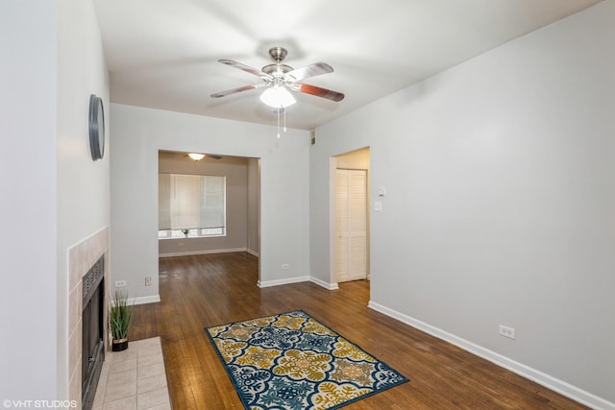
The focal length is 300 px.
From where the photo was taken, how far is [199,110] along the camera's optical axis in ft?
14.2

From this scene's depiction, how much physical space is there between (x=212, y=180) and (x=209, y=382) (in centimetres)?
669

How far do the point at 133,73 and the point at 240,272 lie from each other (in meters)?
4.15

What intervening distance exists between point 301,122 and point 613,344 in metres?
4.35

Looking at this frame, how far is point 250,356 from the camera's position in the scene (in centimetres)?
274

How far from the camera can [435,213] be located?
3205 millimetres

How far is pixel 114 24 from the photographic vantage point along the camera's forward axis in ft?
7.46

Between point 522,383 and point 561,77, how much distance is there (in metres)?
2.37

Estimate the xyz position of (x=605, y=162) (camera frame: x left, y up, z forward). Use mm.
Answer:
(-2020, 286, 2016)

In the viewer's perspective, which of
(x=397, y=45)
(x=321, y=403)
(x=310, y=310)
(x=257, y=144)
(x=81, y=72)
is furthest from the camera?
(x=257, y=144)

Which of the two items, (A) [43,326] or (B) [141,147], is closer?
(A) [43,326]

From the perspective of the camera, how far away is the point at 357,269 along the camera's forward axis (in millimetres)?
5496

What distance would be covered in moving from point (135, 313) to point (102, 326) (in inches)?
59.7

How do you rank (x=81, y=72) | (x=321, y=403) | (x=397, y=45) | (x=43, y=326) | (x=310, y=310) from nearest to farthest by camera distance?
1. (x=43, y=326)
2. (x=81, y=72)
3. (x=321, y=403)
4. (x=397, y=45)
5. (x=310, y=310)

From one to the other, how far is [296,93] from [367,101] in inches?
38.9

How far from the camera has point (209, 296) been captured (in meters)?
4.55

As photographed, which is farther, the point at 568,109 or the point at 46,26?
the point at 568,109

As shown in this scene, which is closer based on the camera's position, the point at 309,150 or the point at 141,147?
the point at 141,147

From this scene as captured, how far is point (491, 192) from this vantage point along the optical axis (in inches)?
106

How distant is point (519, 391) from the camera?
2.24 m

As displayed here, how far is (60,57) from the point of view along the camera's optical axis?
118 centimetres

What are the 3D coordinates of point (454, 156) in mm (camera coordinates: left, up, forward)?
(-1480, 485, 3006)

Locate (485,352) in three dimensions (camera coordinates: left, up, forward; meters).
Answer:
(-1.62, -1.34, 2.70)
